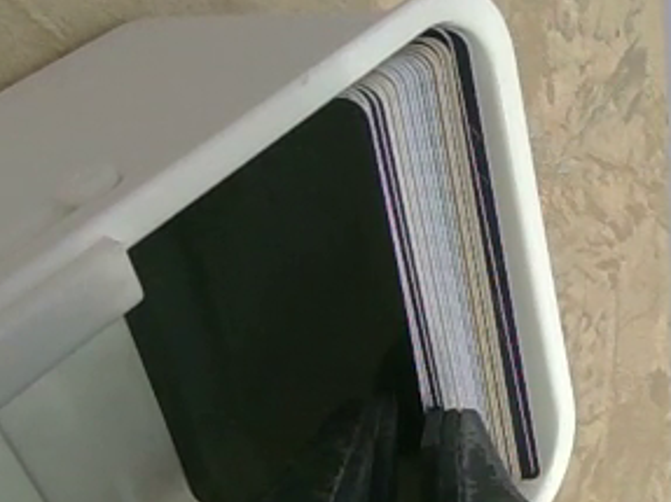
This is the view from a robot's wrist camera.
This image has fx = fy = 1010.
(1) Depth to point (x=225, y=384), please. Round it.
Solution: It's about 18 cm away.
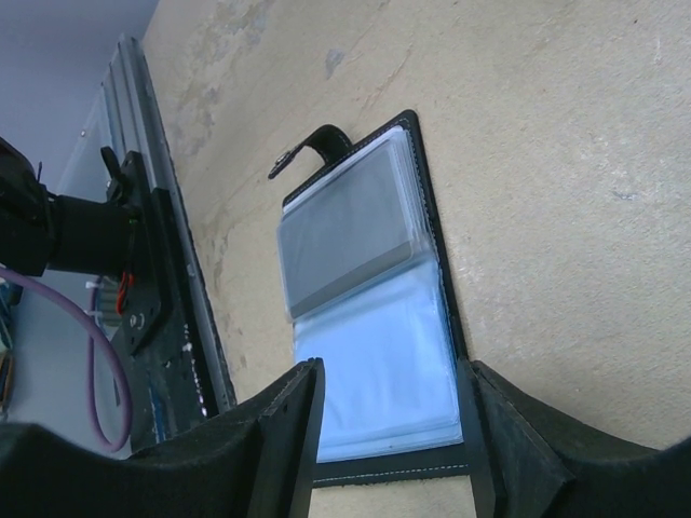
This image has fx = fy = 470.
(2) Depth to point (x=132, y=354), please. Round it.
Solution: It's about 40 cm away.
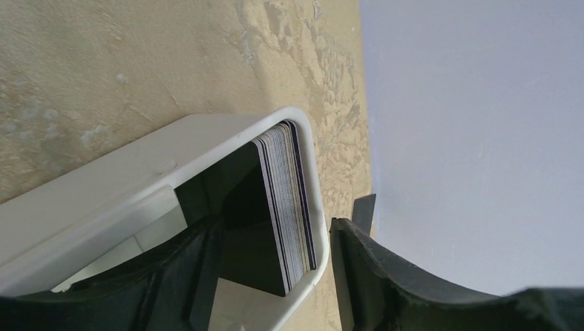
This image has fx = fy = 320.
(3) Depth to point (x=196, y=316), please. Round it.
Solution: It's about 11 cm away.
